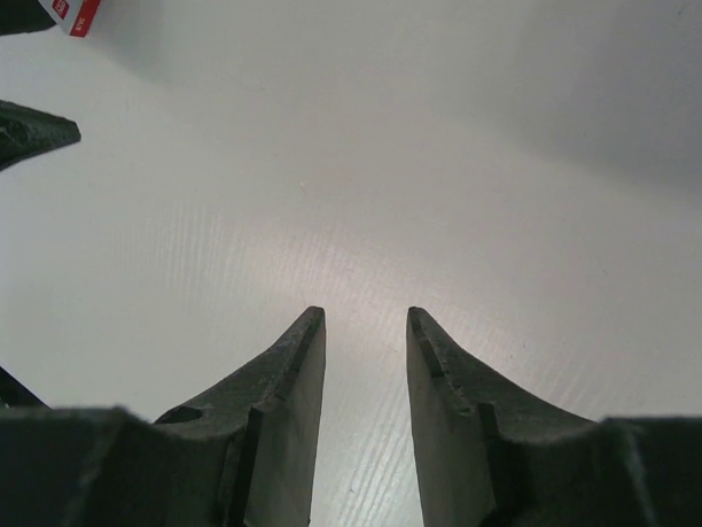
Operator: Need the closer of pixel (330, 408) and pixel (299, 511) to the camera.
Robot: Pixel (299, 511)
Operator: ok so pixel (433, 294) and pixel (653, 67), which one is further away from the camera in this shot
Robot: Pixel (433, 294)
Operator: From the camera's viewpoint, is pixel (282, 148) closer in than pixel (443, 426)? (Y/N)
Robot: N
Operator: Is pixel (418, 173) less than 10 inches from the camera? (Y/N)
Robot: Y
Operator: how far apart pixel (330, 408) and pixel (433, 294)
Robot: 3.7 inches
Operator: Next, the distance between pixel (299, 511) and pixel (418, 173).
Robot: 5.8 inches
